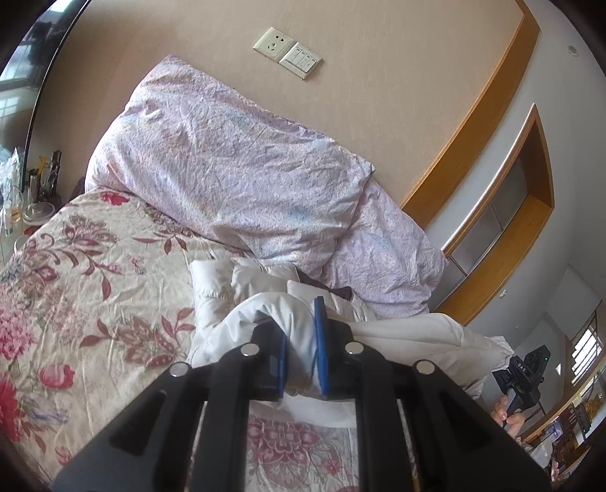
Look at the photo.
What's the distance to the puffy off-white jacket at 242,288 from the camera position? Answer: From the lens, the puffy off-white jacket at 242,288 is about 32.5 centimetres away.
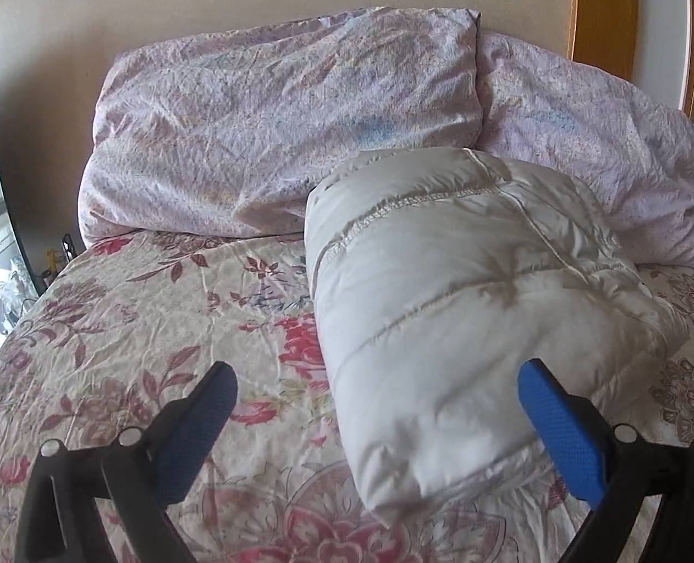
What's the distance to the spot at 324,157 from the camera position? Answer: From the lens, the spot at 324,157 is about 40.6 centimetres away.
